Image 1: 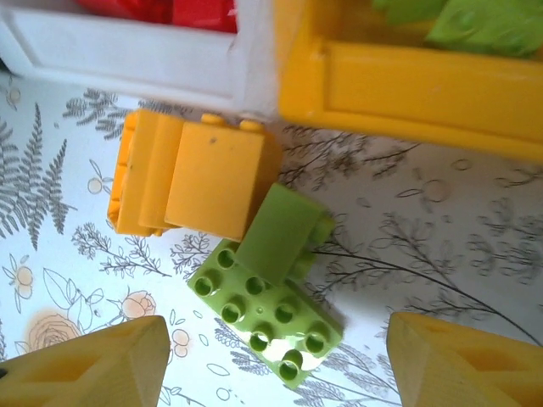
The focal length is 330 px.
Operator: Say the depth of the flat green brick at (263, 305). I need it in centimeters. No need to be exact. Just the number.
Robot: 14
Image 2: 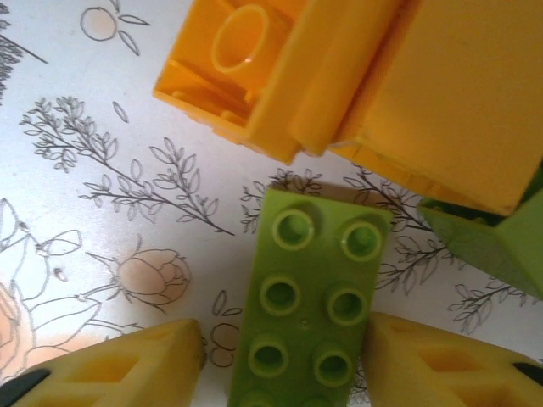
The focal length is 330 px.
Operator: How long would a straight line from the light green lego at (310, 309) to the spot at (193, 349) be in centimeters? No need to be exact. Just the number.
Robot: 3
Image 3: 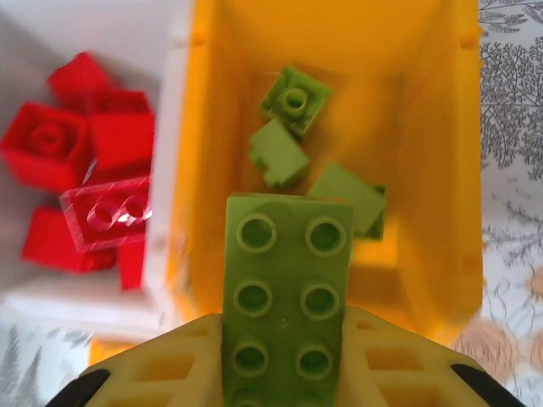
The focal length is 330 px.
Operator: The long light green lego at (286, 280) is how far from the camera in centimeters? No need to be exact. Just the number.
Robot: 8
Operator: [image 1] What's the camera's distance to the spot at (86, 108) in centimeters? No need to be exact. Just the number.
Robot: 17
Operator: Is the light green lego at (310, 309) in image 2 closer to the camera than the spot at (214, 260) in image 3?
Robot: Yep.
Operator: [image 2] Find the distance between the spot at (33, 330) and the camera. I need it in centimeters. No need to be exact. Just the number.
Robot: 9
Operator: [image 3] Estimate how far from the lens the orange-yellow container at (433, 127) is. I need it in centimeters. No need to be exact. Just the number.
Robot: 15
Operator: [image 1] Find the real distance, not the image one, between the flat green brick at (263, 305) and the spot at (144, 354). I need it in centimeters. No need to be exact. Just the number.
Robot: 6
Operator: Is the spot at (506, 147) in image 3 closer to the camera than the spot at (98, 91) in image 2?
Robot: Nope.
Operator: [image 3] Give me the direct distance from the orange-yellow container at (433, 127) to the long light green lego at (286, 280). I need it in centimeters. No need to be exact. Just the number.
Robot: 11
